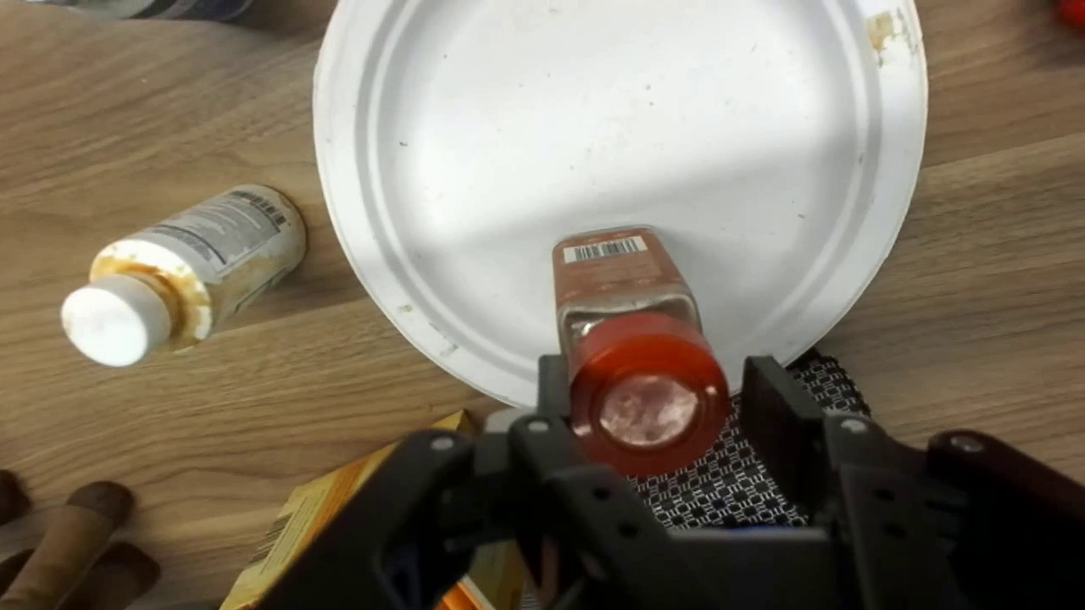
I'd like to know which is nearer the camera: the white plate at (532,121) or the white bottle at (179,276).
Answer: the white bottle
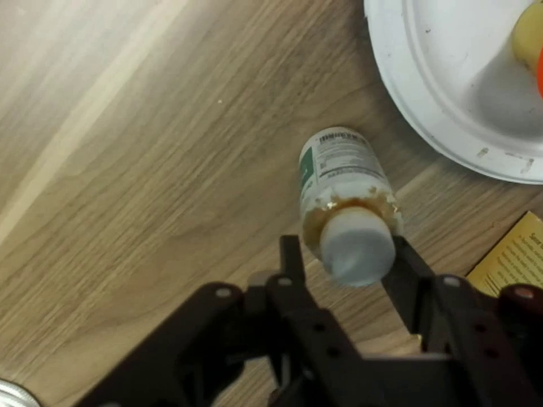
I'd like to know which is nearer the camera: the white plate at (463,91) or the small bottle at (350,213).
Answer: the small bottle
